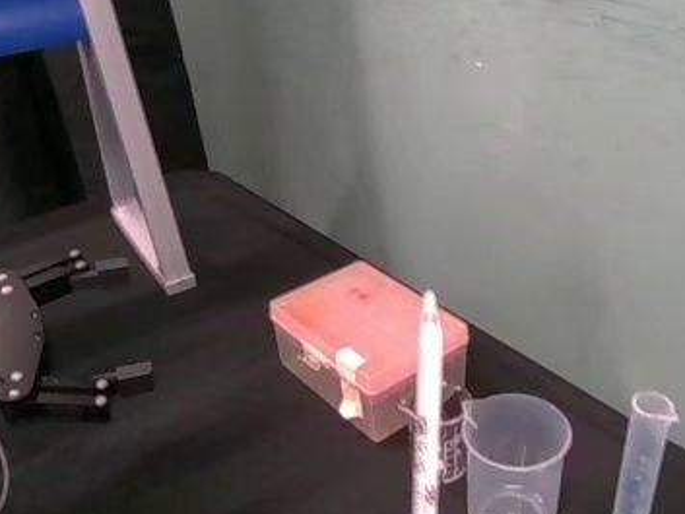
distance camera point column 356, row 338
49.3 cm
In this picture, how far from the camera is point column 511, row 146?
86.2 cm
What distance is point column 594, row 191 from the camera at?
78.3 cm
Point column 381, row 76 or point column 4, row 355: which one is nearer the camera?
point column 4, row 355
How much distance separates the camera from point column 684, row 299?
73.6 cm
Checking: how far is point column 35, row 369 from my camera right now?
40.6 cm
Judging from the image, how far is point column 356, row 338 from point column 35, row 369?
19.0 cm
Any idea how far point column 4, row 355 is from point column 511, row 146?
61.1 cm
